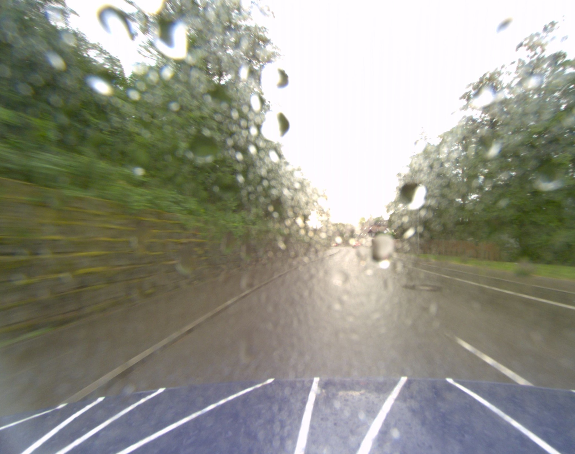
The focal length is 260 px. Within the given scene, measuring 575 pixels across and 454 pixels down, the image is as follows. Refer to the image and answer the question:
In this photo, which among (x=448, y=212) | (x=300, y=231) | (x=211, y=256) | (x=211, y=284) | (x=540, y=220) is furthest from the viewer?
(x=300, y=231)

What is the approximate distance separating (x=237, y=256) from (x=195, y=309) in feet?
25.5

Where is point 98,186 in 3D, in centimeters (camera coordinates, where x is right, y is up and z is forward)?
(-512, 106, 793)

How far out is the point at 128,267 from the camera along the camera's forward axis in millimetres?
7159

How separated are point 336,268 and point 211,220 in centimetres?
923

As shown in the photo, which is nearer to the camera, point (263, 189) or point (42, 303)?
point (42, 303)

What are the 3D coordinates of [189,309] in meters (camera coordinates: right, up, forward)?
(-2.43, -2.11, 6.77)

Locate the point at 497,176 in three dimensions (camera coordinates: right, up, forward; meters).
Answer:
(14.74, 3.55, 16.81)

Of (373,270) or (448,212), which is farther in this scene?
(448,212)

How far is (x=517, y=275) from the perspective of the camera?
11075 mm

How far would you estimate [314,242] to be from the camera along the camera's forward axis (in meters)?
37.3

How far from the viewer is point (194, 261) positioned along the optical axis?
1037cm

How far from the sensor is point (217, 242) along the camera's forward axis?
1299 cm

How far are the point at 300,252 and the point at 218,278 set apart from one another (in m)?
17.1

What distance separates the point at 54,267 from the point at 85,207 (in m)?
1.36

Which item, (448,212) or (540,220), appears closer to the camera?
(540,220)

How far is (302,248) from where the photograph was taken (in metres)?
29.2

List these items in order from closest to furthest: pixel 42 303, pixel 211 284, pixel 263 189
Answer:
pixel 42 303 < pixel 211 284 < pixel 263 189

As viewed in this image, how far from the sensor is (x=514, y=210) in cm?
1476

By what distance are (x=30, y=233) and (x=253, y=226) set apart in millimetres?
14791

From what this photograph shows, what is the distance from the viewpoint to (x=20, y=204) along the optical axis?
18.3ft

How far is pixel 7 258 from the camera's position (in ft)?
15.9

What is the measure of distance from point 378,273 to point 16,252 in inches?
569
